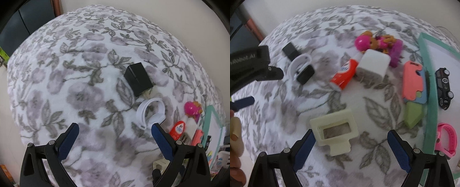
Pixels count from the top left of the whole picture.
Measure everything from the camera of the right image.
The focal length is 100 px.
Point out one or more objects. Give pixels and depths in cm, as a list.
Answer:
- salmon card (413, 81): 11.6 cm
- green block (413, 116): 10.3 cm
- floral blanket (333, 21): 25.9 cm
- white-strap watch (302, 69): 14.6 cm
- pink doll toy (374, 42): 14.8 cm
- white cube (373, 65): 13.0 cm

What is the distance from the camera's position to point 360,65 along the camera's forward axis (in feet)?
0.439

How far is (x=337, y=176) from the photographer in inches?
3.96

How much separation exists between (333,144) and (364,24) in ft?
0.930

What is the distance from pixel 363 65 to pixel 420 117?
0.109m

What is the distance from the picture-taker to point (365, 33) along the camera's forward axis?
0.148m

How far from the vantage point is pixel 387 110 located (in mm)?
126

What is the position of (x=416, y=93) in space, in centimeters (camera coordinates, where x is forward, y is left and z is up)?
(10.9, -9.8, 0.2)

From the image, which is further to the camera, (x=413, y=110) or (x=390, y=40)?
(x=390, y=40)

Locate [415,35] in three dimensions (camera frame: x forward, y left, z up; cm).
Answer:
(17.5, -17.9, 15.8)

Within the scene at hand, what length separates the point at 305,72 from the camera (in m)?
0.153

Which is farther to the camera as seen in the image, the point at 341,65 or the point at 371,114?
the point at 341,65

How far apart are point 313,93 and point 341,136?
87mm

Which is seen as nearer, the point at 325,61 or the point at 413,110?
the point at 413,110

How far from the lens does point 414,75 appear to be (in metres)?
0.118

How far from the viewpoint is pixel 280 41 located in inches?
11.89

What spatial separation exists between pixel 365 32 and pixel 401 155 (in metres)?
0.186

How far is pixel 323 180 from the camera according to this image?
100 millimetres
